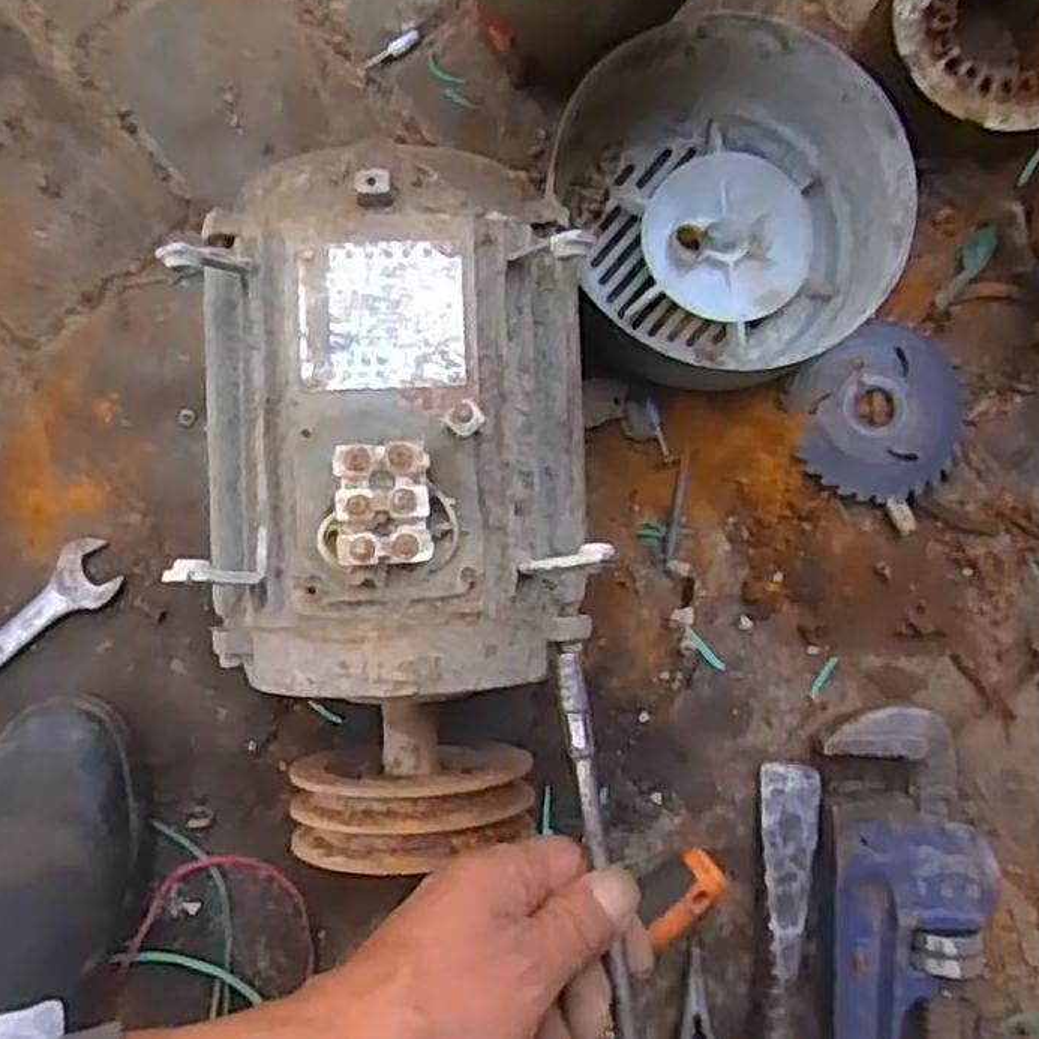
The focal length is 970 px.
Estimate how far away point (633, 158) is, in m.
0.468
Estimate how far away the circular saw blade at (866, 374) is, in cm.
52.7
